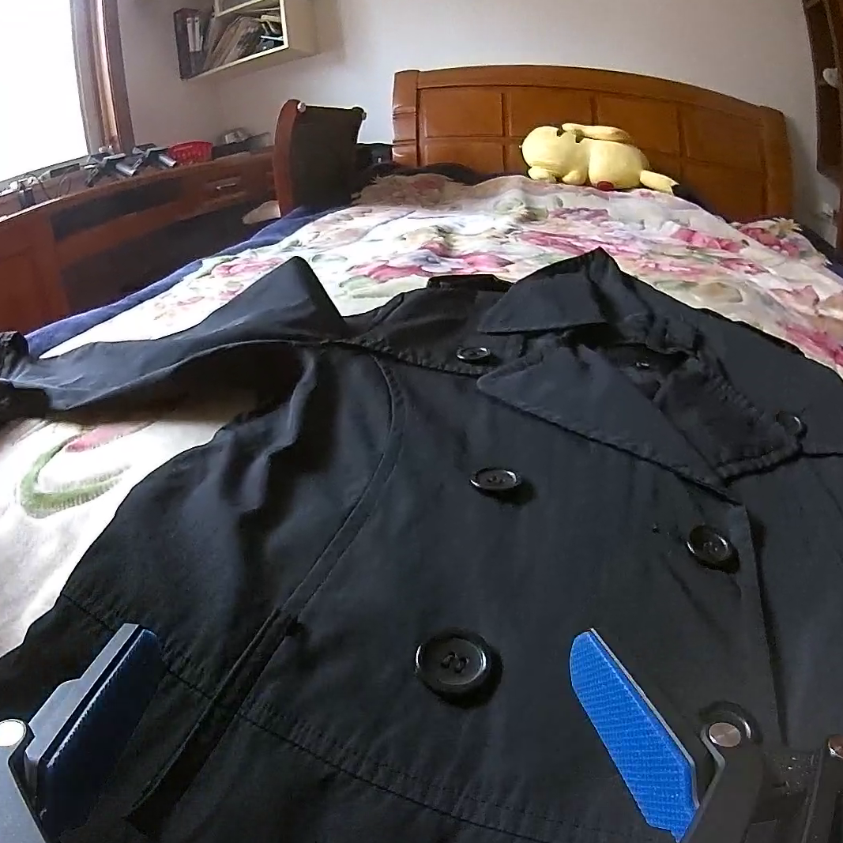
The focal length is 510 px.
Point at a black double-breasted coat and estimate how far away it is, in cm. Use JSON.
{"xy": [528, 522], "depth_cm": 18.3}
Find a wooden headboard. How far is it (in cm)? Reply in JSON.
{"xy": [591, 115], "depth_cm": 119.9}
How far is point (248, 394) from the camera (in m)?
0.317
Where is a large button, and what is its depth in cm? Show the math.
Location: (458, 662)
Opposite edges: (415, 668), (496, 668)
Apparent span = 496 − 415 = 81 px
Physical span ≈ 2.2 cm
Distance = focal length × physical span / apparent span = 510 × 2.2 / 81 = 13.9 cm
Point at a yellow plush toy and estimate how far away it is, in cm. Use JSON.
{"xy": [595, 156], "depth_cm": 114.3}
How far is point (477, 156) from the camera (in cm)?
142.7
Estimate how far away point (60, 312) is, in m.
0.991
